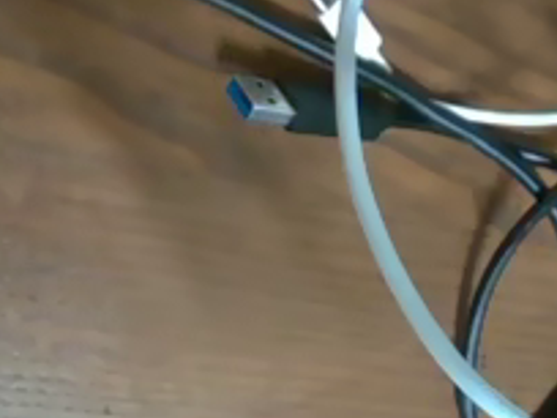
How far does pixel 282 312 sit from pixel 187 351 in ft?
0.089

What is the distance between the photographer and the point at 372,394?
24.1 centimetres

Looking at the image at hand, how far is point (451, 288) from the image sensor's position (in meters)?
0.249

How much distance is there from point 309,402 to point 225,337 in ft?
0.102

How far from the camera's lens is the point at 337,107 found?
22.1 centimetres

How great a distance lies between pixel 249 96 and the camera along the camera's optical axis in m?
0.217

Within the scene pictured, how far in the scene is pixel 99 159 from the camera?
0.678ft

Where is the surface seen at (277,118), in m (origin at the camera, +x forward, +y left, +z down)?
(0.222, 0.000, -0.021)

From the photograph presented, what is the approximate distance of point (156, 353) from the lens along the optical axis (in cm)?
21.4

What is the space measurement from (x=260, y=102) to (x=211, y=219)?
1.20 inches

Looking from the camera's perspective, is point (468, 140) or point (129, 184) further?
point (468, 140)

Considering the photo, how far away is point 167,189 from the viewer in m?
0.214

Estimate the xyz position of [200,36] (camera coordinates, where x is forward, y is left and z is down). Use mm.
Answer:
(215, 18, -40)

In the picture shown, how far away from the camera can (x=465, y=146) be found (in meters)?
0.248

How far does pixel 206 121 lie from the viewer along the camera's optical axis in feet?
0.712

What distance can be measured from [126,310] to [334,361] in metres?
0.059

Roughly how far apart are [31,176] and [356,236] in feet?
0.277

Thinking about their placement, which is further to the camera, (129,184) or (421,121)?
(421,121)

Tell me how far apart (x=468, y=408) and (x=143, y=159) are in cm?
11.7

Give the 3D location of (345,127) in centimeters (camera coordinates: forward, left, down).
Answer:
(21.9, -1.6, -1.9)

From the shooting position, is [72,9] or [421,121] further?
[421,121]
